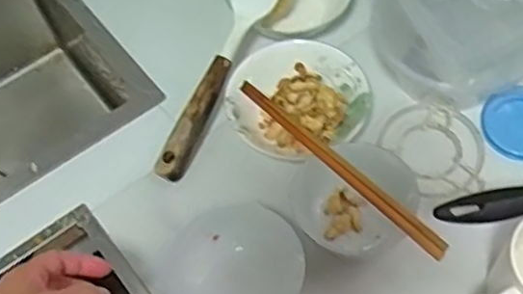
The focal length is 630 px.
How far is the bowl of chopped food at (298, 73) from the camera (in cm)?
62.9
